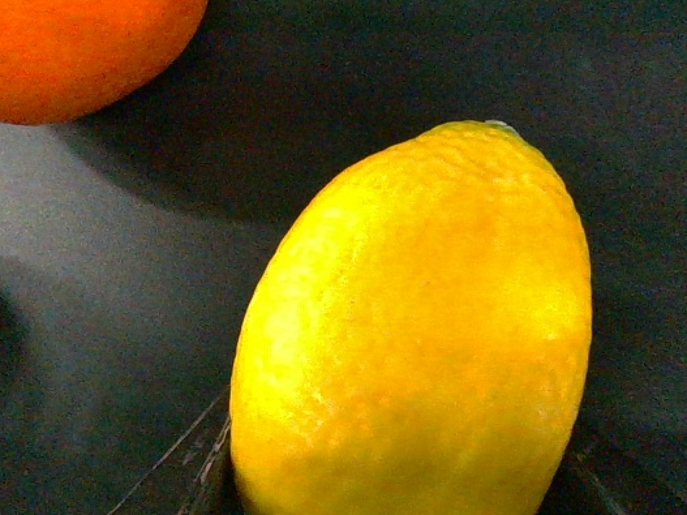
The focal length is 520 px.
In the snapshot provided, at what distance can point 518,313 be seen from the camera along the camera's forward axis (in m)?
0.066

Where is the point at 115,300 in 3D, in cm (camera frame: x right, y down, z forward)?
(-6.1, 1.2, 13.8)

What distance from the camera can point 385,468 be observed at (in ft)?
0.203

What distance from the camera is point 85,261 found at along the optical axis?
142 mm

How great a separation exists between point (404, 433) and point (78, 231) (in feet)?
0.392

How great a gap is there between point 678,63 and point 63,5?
14.5 centimetres

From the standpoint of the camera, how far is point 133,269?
5.50 inches

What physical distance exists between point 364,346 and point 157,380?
8.6 centimetres

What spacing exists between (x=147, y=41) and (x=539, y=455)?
0.105m

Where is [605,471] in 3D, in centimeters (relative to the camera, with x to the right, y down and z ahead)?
(3.6, 2.9, 6.9)

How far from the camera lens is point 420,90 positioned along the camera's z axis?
0.477ft

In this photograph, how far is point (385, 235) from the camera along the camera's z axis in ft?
0.221

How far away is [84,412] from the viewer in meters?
0.131

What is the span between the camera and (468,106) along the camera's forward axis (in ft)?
0.468

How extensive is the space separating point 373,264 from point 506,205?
0.066 ft

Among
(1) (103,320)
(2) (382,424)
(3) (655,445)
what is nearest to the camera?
(2) (382,424)

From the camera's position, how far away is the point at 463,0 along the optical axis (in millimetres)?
152

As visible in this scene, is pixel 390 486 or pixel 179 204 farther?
pixel 179 204

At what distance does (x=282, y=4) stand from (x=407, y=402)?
0.136 metres

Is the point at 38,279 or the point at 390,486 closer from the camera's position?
the point at 390,486

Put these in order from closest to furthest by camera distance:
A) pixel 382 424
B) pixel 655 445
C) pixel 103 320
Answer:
pixel 382 424 < pixel 655 445 < pixel 103 320

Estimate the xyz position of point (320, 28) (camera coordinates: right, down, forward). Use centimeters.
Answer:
(-0.7, -6.7, 15.4)

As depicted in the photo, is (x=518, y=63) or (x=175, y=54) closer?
(x=175, y=54)
